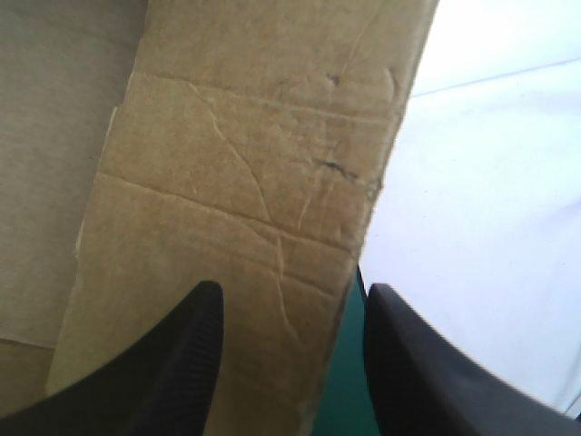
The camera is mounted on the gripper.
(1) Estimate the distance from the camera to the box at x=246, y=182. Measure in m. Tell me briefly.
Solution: Maybe 0.129 meters.
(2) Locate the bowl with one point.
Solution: I can't tell, because I don't see any bowl.
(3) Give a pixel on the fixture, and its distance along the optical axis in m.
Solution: I can't tell, because I don't see any fixture.
